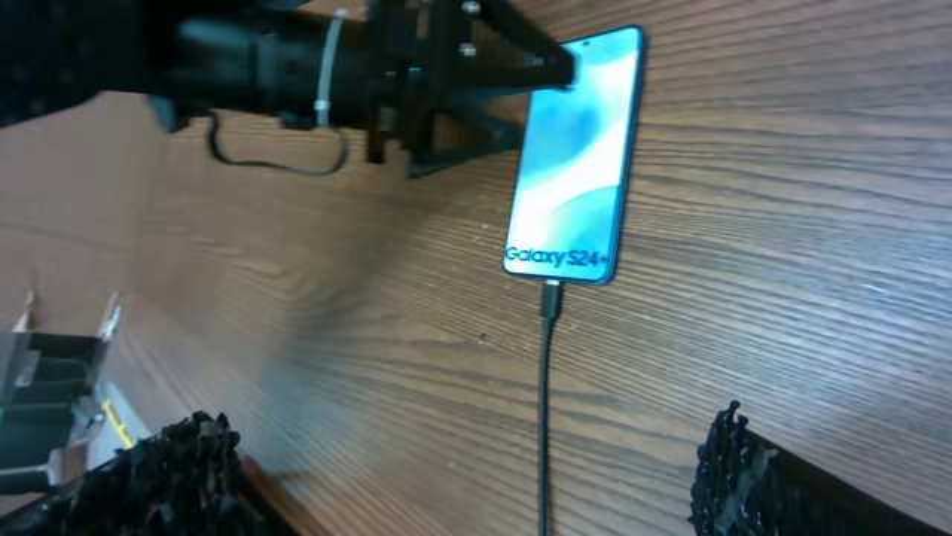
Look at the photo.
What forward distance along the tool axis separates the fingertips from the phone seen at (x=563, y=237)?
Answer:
20.3 cm
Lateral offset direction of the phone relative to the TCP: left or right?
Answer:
Right
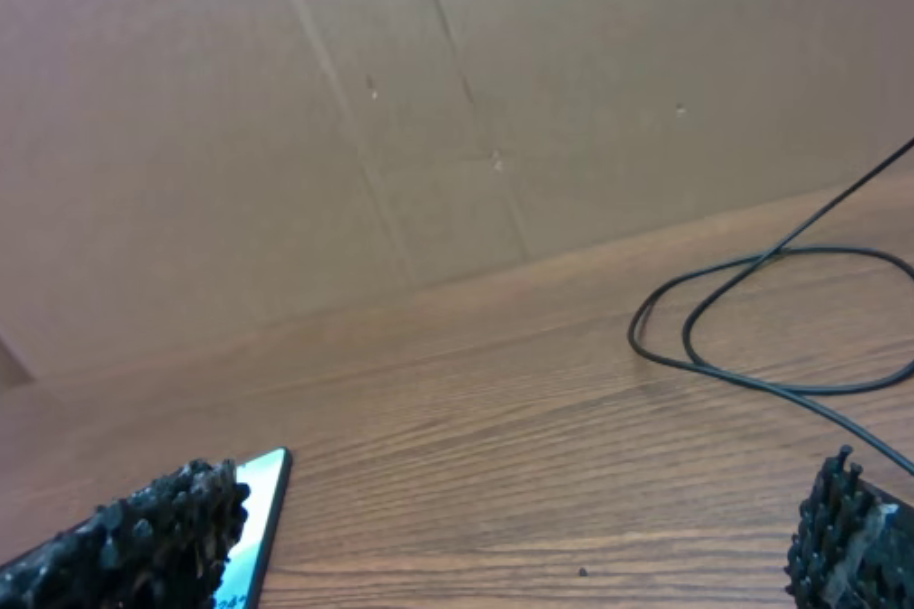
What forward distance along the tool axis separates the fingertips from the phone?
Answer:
27.5 cm
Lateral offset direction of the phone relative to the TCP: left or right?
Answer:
Left
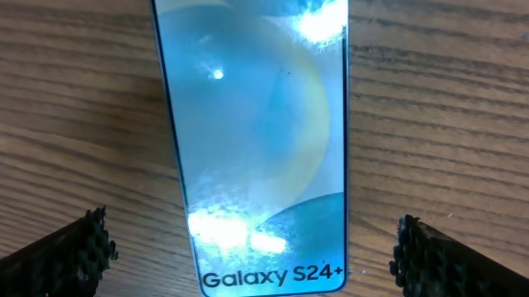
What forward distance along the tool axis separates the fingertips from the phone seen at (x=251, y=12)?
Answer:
5.4 cm
